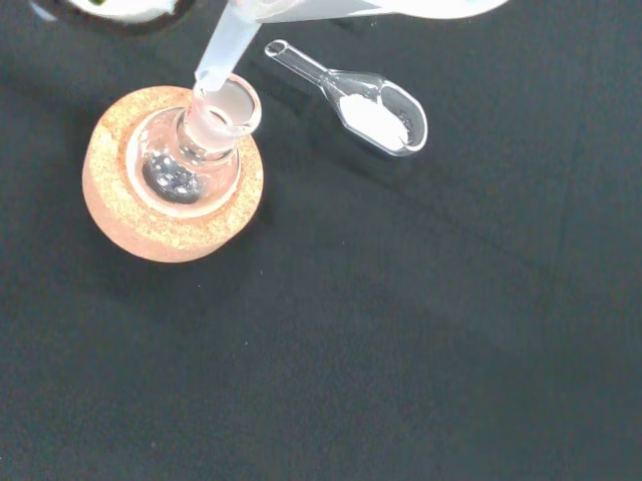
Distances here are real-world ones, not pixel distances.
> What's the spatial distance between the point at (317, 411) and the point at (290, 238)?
roughly 3.6 in
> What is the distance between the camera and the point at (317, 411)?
roughly 12.3 in
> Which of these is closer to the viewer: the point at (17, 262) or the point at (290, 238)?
the point at (17, 262)
